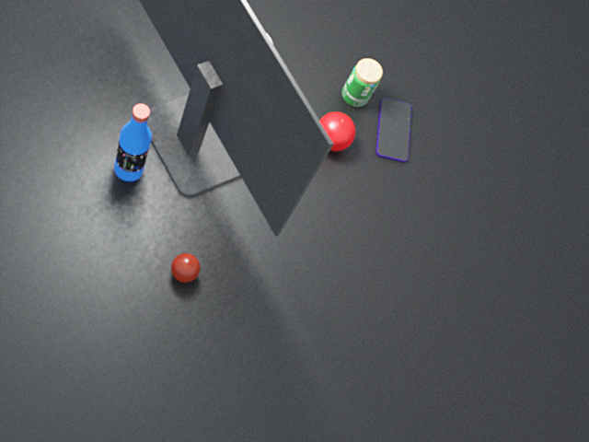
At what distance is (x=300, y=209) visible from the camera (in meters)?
2.03

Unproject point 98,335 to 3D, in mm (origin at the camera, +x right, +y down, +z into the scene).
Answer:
(-372, 217, 1812)

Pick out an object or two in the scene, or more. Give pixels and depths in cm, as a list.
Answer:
- monitor (236,108): 177.3 cm
- jar (362,83): 209.6 cm

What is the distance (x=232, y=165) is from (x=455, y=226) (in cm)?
51.1

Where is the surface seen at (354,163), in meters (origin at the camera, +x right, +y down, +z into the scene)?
(0.133, -0.127, 2.116)

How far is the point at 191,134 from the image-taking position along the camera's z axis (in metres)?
1.94

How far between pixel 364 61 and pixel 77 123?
0.63 m

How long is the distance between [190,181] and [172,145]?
0.09 meters

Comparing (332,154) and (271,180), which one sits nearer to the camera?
(271,180)

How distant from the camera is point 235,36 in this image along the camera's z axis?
1.66 meters

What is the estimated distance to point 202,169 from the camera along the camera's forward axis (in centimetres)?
200.2

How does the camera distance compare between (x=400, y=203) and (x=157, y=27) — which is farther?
(x=400, y=203)

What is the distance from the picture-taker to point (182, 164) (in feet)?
6.55

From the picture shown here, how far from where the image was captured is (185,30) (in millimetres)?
1838

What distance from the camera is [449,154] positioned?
2.19 metres

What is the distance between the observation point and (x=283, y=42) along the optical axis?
220.2cm

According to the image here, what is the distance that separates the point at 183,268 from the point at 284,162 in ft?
1.07

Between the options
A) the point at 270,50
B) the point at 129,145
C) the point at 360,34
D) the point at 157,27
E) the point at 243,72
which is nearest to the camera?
the point at 270,50
